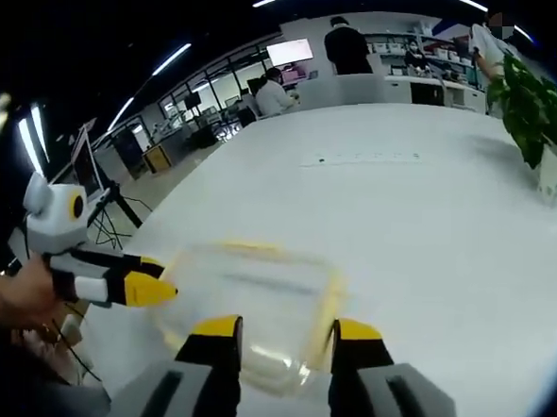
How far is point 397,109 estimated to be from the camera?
24.81 inches

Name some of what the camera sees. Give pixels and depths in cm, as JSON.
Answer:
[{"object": "container", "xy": [254, 303], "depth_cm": 19.2}]

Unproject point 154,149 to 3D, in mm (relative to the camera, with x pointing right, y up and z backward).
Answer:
(-2912, 1445, -3883)

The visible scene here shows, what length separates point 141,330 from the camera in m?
0.210

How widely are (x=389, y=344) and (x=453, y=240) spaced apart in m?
0.155

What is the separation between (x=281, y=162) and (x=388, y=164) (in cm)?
24.9

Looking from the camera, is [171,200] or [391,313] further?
[171,200]

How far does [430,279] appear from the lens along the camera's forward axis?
15.5cm

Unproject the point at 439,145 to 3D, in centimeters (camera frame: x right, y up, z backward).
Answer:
(38.4, 16.2, -34.5)

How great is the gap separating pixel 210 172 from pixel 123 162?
577.9 centimetres

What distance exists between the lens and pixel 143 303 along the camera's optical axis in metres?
0.124

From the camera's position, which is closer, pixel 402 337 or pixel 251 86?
pixel 402 337

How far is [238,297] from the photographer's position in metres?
0.205

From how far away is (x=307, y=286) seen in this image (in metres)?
0.194

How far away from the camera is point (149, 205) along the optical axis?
8.975 feet

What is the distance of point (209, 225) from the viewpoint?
36.4 cm

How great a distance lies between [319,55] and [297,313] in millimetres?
4228

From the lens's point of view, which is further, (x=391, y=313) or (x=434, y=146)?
(x=434, y=146)
